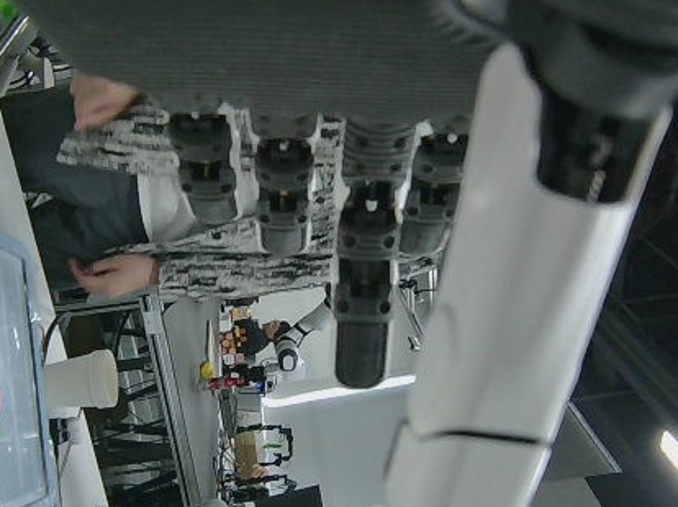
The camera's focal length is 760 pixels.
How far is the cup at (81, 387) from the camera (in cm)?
105.5
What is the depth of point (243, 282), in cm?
136.5
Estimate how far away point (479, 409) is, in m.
0.086
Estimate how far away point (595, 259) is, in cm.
7.8
